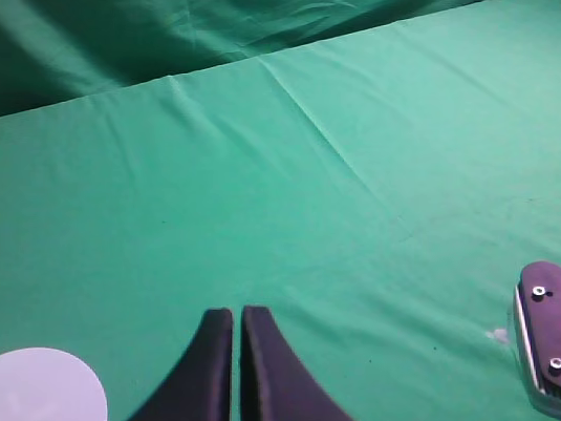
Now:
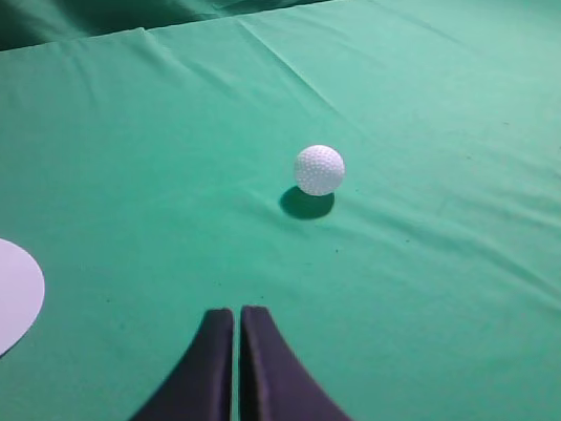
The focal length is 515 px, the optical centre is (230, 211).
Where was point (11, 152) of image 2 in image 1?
[57, 240]
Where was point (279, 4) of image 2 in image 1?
[303, 37]
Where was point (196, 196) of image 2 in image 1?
[235, 294]
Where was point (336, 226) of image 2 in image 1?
[368, 331]
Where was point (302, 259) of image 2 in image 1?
[337, 371]
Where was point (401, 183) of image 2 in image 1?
[428, 277]
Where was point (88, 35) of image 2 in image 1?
[117, 84]
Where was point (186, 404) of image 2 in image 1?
on the gripper
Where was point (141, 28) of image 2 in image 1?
[168, 76]
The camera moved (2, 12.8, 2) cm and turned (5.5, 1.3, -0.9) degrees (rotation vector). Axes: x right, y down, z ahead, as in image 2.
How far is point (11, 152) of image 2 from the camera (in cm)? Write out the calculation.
Match in image 1: (57, 240)
Lens distortion: small
Corrected for the turn = (57, 240) rotated by (-5.5, -1.3, 0.9) degrees = (41, 288)
Shift in y = 288 − 152 = 136 px
Pixels from centre = 288 − 211 = 77 px
Depth = (focal length × move down − pixels from centre × move ahead) / shift = (515 × 12.8 − 77 × 2) / 136 = (6592 − 154) / 136 = 6438 / 136 = 47.3 cm
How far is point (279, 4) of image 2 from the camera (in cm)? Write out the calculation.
Match in image 1: (303, 37)
Lens distortion: small
Corrected for the turn = (303, 37) rotated by (-5.5, -1.3, 0.9) degrees = (292, 92)
Shift in y = 92 − 4 = 88 px
Pixels from centre = 92 − 211 = -119 px
Depth = (focal length × move down − pixels from centre × move ahead) / shift = (515 × 12.8 − (-119) × 2) / 88 = (6592 − (-238)) / 88 = 6830 / 88 = 77.6 cm
